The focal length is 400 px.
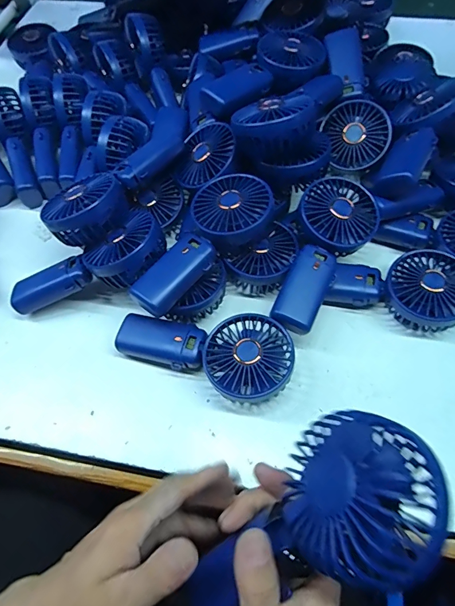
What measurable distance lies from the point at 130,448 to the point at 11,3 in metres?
1.019

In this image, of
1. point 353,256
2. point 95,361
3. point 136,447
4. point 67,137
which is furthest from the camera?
point 67,137

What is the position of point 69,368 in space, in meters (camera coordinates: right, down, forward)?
(-0.171, 0.071, 0.435)

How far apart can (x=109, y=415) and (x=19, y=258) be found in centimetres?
25.0

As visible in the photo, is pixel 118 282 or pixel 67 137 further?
pixel 67 137

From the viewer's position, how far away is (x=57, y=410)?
41.0 cm

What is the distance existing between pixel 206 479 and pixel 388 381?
0.220 metres

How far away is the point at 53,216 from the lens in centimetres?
40.2

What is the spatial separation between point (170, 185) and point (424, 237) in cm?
30.7

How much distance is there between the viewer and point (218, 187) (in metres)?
0.442

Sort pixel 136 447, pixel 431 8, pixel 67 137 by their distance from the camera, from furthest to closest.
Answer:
1. pixel 431 8
2. pixel 67 137
3. pixel 136 447

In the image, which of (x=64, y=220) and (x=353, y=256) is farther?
(x=353, y=256)

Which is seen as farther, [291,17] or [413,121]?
[291,17]

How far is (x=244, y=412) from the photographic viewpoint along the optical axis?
39.8 centimetres

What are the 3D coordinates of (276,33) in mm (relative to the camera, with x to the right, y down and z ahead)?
(65, -357, 534)

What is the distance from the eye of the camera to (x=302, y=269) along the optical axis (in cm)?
41.2

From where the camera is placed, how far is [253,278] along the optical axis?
432 mm

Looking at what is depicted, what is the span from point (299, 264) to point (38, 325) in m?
0.303

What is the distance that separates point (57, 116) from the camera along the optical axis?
0.557 meters

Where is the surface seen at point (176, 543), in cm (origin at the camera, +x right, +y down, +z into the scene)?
(-3.1, 14.4, 24.2)

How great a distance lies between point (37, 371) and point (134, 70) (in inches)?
18.53

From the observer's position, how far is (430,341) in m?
0.429

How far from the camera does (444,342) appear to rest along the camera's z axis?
0.428 metres
